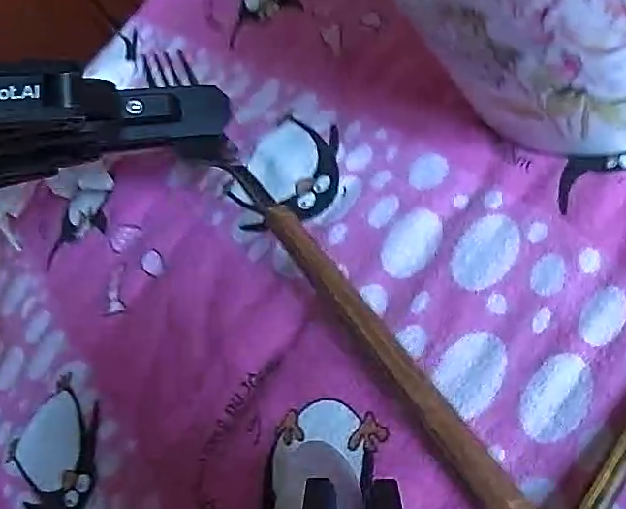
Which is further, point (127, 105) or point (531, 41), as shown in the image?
point (127, 105)

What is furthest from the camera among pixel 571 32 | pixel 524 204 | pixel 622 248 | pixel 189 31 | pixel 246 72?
pixel 189 31

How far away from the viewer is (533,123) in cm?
16.4

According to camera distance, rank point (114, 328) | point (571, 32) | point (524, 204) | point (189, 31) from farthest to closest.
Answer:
point (189, 31)
point (114, 328)
point (524, 204)
point (571, 32)

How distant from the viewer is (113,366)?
21.1 centimetres

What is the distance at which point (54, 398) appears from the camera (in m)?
0.218

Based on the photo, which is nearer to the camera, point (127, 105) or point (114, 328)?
point (127, 105)

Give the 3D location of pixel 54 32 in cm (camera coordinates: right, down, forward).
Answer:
(-48.3, -43.4, 100.4)

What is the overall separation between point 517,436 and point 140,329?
141 mm

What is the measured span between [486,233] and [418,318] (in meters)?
0.032

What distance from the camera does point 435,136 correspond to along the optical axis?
197 millimetres

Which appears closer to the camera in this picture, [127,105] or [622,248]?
[622,248]

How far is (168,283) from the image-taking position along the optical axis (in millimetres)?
219

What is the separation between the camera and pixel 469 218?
0.567 ft

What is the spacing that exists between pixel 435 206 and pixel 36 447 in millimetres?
175

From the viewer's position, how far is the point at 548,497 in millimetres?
123

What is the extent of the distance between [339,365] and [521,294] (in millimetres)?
55

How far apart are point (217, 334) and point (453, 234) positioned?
83 millimetres

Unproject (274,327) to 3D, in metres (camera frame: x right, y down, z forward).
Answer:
(-0.012, 0.023, 0.186)

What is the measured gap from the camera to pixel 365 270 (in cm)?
18.0

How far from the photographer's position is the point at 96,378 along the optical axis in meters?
0.213

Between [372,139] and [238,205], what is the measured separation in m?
0.055

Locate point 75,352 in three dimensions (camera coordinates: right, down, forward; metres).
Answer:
(-0.096, 0.037, 0.226)
